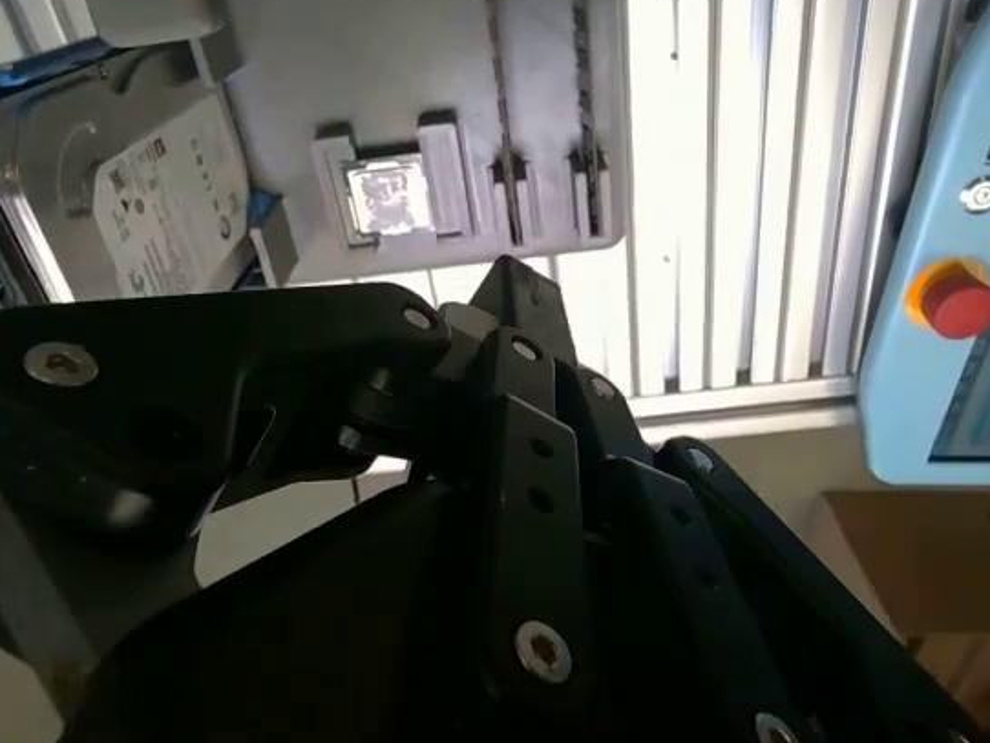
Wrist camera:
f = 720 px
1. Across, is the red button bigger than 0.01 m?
yes
